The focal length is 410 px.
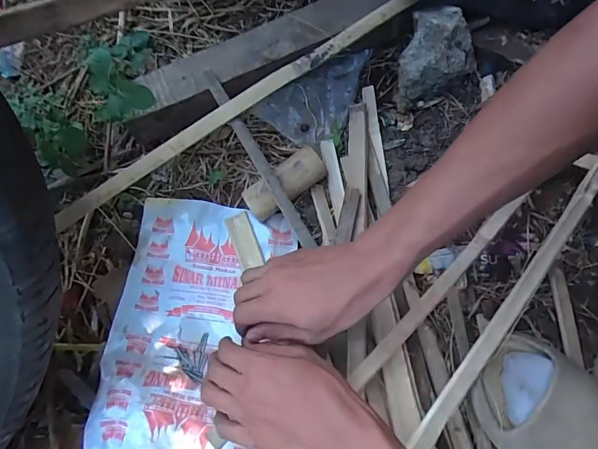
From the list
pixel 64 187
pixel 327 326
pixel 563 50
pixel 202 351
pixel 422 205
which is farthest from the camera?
pixel 64 187

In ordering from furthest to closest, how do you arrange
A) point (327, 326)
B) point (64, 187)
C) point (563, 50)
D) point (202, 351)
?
point (64, 187) → point (202, 351) → point (327, 326) → point (563, 50)

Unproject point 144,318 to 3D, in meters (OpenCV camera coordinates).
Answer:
(-0.188, 0.115, 0.498)

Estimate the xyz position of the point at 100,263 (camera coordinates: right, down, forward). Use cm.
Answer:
(-26.2, 5.1, 54.0)

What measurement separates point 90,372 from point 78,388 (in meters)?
0.022

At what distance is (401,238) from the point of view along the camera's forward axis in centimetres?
30.4

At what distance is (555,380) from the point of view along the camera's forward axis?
0.375m

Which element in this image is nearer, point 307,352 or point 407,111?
point 307,352

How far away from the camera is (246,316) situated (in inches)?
14.32

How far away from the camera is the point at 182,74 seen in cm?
50.5

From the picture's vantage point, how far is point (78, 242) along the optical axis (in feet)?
1.808

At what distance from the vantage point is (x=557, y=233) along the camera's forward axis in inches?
16.81

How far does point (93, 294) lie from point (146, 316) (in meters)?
0.088

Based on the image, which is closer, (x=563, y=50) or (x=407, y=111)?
(x=563, y=50)

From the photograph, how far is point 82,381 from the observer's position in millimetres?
472

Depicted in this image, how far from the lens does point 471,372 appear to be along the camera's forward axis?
39.0 centimetres

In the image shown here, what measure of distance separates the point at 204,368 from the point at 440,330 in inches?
10.88

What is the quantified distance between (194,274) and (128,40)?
1.024ft

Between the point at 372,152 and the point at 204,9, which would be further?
the point at 204,9

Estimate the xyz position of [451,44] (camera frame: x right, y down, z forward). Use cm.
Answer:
(18.5, -21.8, 49.5)

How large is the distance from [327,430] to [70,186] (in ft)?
1.511

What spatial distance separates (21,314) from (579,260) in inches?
21.74

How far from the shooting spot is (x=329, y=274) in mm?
337
